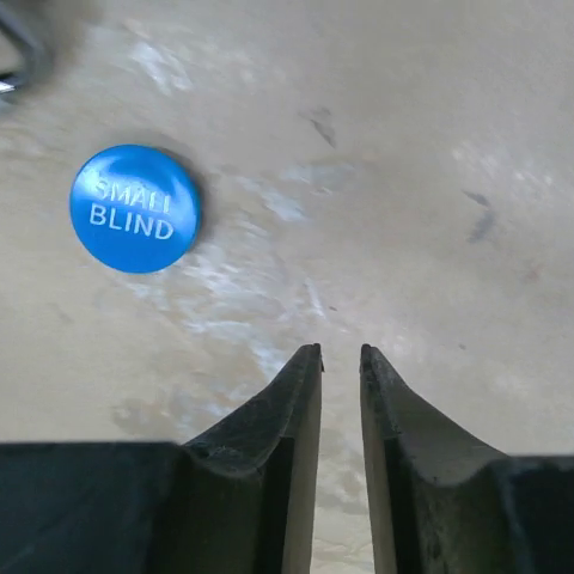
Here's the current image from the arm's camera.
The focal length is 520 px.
fingertip distance (the blue disc) (inches): 4.5
